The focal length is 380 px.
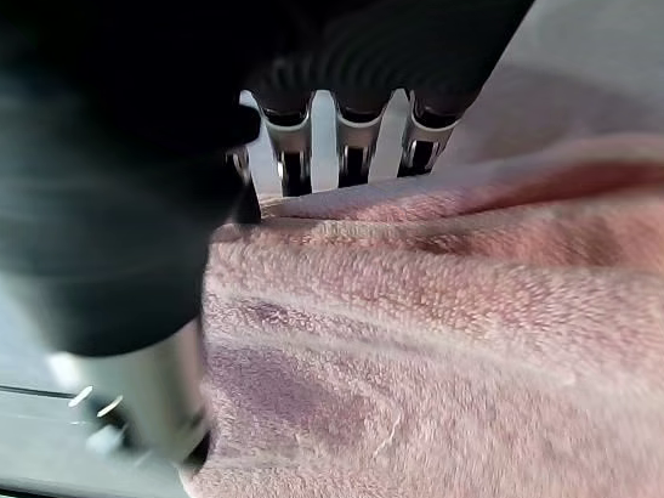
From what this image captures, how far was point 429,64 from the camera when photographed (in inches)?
3.44

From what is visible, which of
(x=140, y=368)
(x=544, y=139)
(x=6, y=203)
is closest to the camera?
(x=6, y=203)

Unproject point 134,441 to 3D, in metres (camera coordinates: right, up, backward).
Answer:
(-0.048, -0.047, -0.089)

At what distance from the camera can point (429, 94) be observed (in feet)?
0.322

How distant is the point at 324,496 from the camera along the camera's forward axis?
21.3 centimetres

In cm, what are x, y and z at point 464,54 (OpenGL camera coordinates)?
(2.8, 4.1, -8.5)

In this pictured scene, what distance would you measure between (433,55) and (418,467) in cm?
19.7

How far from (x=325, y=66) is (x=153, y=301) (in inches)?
2.38

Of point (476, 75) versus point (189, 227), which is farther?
point (476, 75)

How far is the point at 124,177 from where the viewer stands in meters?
0.053

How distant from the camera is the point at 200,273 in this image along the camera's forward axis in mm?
77

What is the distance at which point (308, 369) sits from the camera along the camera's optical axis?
0.178 metres

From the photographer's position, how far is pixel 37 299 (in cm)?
6.1

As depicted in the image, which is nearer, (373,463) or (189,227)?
(189,227)

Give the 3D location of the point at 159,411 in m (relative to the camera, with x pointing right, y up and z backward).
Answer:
(-0.040, -0.038, -0.086)

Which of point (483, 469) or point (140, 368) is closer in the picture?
point (140, 368)

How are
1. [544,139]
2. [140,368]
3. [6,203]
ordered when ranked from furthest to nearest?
[544,139]
[140,368]
[6,203]

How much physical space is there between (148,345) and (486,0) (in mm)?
90

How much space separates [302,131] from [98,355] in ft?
0.289

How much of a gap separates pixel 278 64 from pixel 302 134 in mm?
46

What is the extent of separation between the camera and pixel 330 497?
21.4cm

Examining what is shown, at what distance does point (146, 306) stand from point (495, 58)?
9.0cm

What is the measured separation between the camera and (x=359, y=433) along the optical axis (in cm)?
19.9
